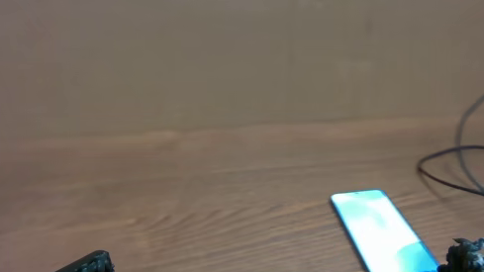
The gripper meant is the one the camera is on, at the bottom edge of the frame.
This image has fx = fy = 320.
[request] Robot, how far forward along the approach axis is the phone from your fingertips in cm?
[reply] 18 cm
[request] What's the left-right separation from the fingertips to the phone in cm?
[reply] right 13 cm
